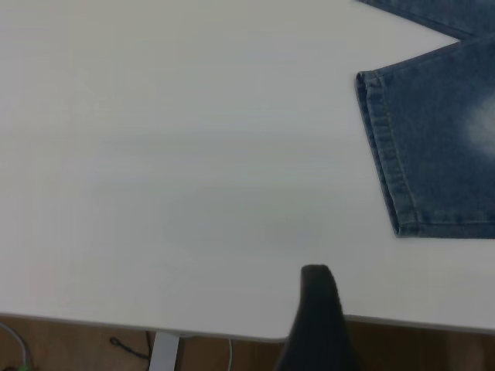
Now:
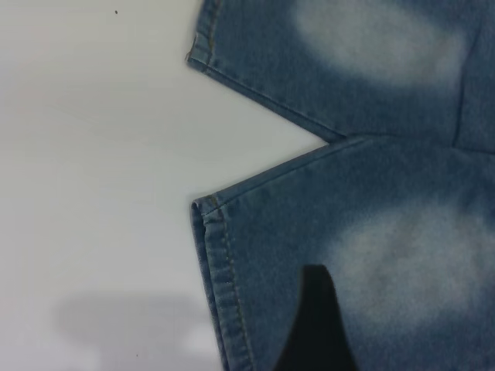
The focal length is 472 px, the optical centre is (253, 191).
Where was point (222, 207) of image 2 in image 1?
[380, 78]
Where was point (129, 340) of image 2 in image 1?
[319, 153]
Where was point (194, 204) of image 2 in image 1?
[358, 74]
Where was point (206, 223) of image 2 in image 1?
[367, 87]
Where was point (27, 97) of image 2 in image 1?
[254, 17]
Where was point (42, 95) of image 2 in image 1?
[263, 15]
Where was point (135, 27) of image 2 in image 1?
out of view
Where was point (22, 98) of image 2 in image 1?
[251, 18]
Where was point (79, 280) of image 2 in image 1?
[286, 117]
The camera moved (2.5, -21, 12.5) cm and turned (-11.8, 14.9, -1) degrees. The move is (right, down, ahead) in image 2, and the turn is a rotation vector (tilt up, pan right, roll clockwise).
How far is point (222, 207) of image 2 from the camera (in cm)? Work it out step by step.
Same point in image 1: (380, 78)
Lens distortion: small
Corrected for the turn = (380, 78) rotated by (11.8, -14.9, 1) degrees = (261, -24)
Disparity in y = -24 - 207 = -231 px
Pixels from centre = -24 - 191 = -215 px
Depth = (focal length · move down - pixels from centre · move ahead) / disparity = (472 · (-21) - (-215) · 12.5) / (-231) = (-9912 - (-2687.5)) / (-231) = -7224.5 / (-231) = 31.3 cm
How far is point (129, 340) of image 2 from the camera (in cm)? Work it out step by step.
Same point in image 1: (319, 153)
Lens distortion: small
Corrected for the turn = (319, 153) rotated by (11.8, -14.9, 1) degrees = (197, 52)
Disparity in y = 52 - 340 = -288 px
Pixels from centre = 52 - 191 = -139 px
Depth = (focal length · move down - pixels from centre · move ahead) / disparity = (472 · (-21) - (-139) · 12.5) / (-288) = (-9912 - (-1737.5)) / (-288) = -8174.5 / (-288) = 28.4 cm
